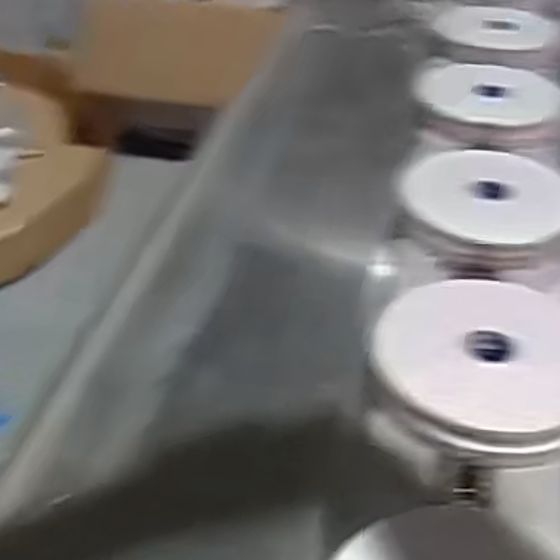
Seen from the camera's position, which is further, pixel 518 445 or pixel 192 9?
pixel 192 9

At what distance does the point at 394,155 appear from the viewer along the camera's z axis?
1.076m

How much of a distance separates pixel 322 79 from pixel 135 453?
67.1 cm

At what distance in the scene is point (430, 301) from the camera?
0.729 meters

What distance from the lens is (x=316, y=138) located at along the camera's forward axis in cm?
109.4

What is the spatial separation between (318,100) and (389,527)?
69.5cm

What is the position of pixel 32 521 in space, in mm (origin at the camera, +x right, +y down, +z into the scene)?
(-159, 155, 582)

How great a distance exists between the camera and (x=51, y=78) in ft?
4.504

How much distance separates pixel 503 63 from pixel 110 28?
1.729 ft

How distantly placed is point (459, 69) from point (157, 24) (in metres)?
0.407

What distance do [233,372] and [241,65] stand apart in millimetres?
625

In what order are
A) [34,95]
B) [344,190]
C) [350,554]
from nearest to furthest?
1. [350,554]
2. [344,190]
3. [34,95]

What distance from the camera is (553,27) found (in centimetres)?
126.3

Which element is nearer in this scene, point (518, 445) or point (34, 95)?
point (518, 445)

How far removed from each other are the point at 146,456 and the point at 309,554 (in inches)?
5.60

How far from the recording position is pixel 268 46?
1.177 m

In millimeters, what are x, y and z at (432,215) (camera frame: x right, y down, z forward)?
(149, -63, 855)

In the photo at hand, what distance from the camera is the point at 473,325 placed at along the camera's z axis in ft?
2.348

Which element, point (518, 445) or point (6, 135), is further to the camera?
point (6, 135)

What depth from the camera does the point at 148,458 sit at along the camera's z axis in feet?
2.033

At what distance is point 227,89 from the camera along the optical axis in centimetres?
121.4

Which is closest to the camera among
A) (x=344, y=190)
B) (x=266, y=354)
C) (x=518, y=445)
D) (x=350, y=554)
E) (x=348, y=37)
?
(x=350, y=554)

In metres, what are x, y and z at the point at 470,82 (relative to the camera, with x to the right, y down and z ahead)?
(0.248, -0.257, 1.131)
